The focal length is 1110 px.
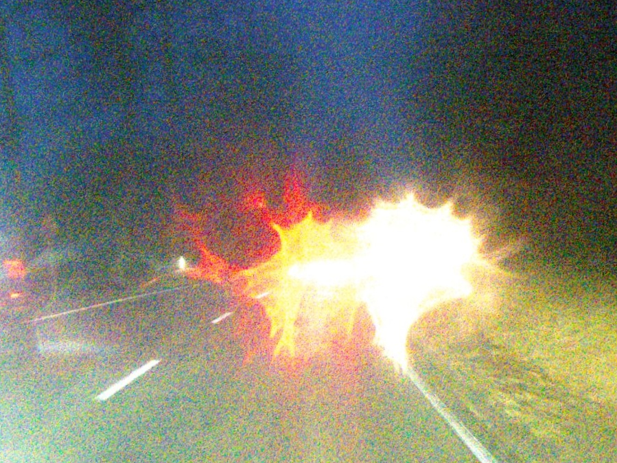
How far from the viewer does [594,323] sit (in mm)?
13658

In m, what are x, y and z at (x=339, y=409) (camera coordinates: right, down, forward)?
(0.29, 1.63, 10.66)

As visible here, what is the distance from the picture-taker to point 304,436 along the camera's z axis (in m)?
9.02

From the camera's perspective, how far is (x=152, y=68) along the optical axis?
192ft

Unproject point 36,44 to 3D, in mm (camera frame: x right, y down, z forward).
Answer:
(-9202, -5993, 37474)

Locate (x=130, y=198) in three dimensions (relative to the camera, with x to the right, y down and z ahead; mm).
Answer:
(-8715, -1508, 54037)

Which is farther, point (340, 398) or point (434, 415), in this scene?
point (340, 398)

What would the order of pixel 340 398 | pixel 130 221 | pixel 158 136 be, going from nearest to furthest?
pixel 340 398, pixel 130 221, pixel 158 136

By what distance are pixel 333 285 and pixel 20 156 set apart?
1328 cm

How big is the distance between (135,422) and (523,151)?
26608 mm

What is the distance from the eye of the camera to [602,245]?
20647 millimetres

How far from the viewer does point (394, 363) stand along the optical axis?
15004 mm

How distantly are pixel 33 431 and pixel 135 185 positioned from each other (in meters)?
45.8

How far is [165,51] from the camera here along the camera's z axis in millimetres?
58836

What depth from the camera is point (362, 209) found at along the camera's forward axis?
1104 inches

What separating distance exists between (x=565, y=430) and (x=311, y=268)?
1969cm

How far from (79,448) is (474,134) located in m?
36.8

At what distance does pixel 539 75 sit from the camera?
90.0 ft

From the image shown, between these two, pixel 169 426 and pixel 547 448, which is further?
pixel 169 426

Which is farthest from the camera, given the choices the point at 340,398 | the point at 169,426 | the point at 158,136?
the point at 158,136

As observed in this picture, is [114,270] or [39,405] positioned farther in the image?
[114,270]

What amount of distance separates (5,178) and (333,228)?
43.3 feet

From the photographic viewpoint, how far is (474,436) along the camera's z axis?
922 cm
